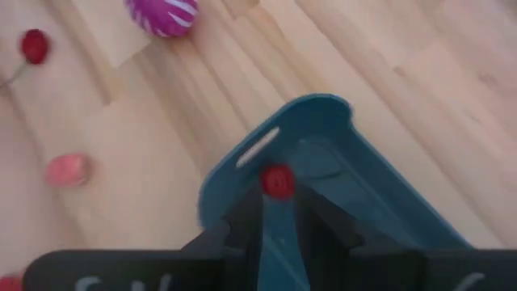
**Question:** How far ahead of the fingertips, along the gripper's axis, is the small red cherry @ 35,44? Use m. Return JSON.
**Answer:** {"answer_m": 0.16}

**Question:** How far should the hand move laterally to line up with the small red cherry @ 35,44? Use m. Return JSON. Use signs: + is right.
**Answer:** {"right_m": -0.21}

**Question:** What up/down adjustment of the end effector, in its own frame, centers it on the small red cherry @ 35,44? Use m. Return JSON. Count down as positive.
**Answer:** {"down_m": -0.06}

